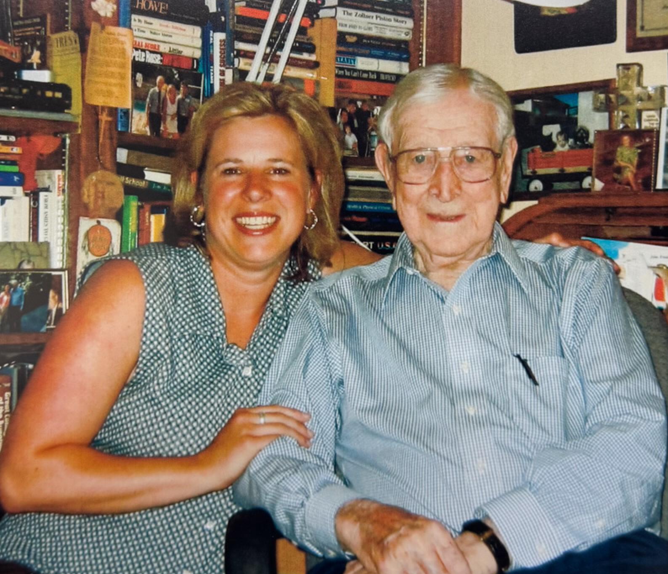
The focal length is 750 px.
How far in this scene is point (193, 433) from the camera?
1.44 meters

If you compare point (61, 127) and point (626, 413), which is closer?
point (626, 413)

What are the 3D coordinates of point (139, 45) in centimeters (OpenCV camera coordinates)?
(-58, -72, 220)

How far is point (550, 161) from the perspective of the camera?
2.41m

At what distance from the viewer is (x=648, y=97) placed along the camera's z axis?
215 centimetres

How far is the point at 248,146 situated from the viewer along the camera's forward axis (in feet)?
5.07

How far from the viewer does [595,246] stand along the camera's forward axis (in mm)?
1810

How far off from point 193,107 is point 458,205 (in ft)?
3.81

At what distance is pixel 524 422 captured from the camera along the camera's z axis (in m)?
1.35

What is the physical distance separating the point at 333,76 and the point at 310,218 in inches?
38.7

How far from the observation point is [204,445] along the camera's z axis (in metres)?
1.44

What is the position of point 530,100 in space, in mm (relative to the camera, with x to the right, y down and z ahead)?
(646, -613, 2445)

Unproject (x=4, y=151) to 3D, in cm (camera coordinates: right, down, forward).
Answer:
(-91, -37, 204)

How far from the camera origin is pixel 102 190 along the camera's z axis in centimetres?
217

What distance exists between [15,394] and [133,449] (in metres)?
0.80

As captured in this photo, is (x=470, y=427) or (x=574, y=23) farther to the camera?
(x=574, y=23)

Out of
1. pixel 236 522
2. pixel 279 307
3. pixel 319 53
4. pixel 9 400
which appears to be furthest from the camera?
pixel 319 53

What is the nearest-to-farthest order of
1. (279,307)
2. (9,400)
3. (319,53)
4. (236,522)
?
(236,522), (279,307), (9,400), (319,53)

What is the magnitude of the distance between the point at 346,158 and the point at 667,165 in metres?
1.02

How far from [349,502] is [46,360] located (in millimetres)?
587

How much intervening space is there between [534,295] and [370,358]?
0.34 metres

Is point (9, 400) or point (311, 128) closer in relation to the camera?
point (311, 128)

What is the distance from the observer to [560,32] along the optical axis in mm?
2388
